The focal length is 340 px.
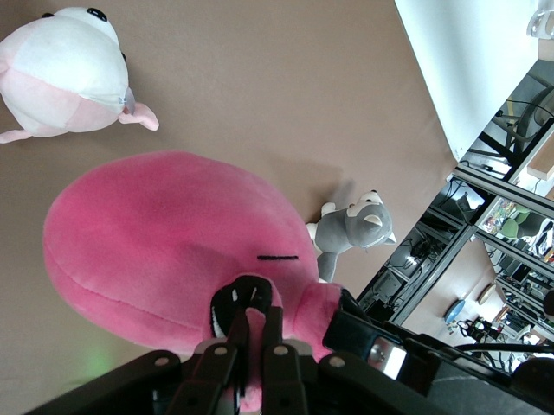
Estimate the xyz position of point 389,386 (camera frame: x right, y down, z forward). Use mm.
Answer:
(32, 51, 97)

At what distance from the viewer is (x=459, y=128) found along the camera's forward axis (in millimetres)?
1068

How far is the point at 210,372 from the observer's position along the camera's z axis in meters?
0.104

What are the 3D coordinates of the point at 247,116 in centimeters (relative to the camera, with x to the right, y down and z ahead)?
(-5.7, -16.6, 58.6)

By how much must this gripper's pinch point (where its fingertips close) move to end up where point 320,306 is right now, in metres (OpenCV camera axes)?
(0.035, -0.004, 0.040)

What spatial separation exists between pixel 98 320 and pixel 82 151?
34.7 centimetres

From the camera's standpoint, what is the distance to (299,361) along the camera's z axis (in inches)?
4.65

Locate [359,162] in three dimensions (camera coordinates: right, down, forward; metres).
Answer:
(0.201, -0.124, 0.844)

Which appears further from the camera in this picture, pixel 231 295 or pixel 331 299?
pixel 331 299

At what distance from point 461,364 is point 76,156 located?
495 mm

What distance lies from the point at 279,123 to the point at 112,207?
1.561 ft

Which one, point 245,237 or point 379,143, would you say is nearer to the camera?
point 245,237

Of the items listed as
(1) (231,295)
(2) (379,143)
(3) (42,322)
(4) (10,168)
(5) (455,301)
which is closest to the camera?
(1) (231,295)

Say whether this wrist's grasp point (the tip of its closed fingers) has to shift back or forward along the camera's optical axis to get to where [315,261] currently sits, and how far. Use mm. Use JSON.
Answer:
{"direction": "forward", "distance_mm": 63}

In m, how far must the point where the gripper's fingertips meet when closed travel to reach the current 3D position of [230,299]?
0.025

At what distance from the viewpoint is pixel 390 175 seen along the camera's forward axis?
37.87 inches

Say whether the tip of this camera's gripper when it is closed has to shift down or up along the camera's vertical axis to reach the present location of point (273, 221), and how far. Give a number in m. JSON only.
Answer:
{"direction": "up", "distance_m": 0.055}

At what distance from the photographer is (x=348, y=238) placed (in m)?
0.782

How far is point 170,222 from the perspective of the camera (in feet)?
0.662

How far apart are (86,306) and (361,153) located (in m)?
0.741

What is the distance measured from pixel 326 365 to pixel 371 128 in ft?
2.526

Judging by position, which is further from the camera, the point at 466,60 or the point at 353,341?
the point at 466,60

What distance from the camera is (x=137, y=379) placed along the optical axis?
0.101 m

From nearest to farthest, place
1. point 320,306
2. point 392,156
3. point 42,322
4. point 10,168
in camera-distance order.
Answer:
point 320,306, point 10,168, point 42,322, point 392,156

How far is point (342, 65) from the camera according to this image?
0.658 metres

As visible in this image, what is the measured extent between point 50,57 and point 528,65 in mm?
1414

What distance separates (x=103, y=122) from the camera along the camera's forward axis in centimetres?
32.0
